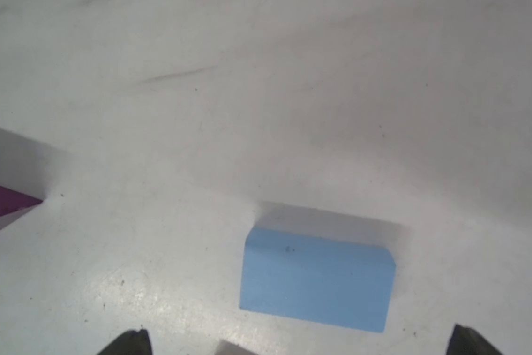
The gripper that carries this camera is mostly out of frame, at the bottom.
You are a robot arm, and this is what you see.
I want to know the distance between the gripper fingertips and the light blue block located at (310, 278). Around 0.032 metres.
